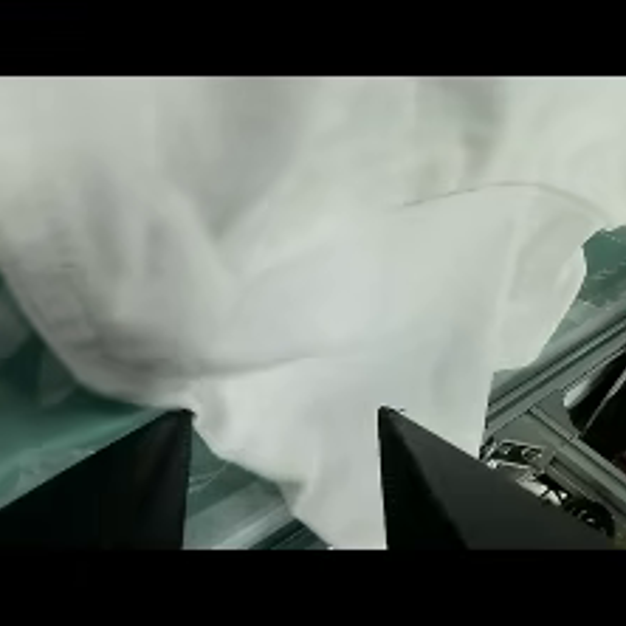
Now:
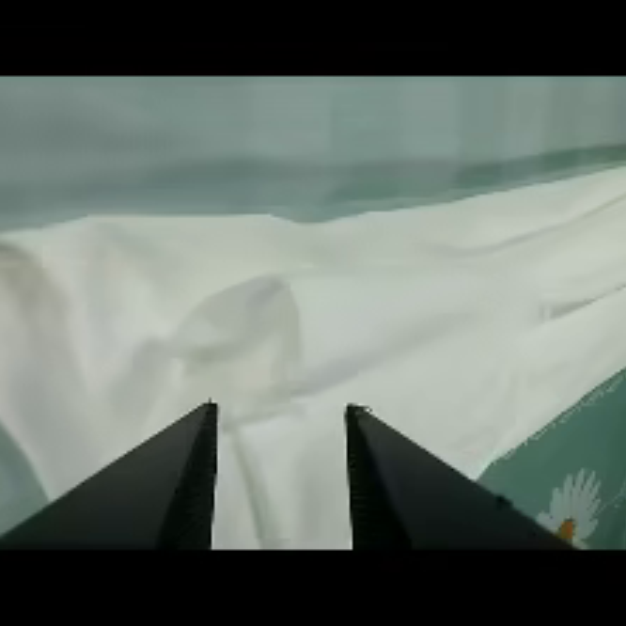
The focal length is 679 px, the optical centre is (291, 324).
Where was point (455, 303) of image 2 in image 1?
out of view
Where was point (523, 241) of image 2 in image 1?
out of view
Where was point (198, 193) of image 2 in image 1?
out of view
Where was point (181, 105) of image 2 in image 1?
out of view
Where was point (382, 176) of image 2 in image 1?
out of view
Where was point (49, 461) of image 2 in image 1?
out of view
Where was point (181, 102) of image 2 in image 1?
out of view
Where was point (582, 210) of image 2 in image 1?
out of view
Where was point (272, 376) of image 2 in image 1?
out of view
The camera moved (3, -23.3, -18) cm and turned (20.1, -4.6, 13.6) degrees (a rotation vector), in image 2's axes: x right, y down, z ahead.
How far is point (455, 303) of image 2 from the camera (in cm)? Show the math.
In image 1: out of view, so can't triangulate
Depth ≈ 35.0 cm
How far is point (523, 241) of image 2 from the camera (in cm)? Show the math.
In image 1: out of view, so can't triangulate
Depth ≈ 38.0 cm
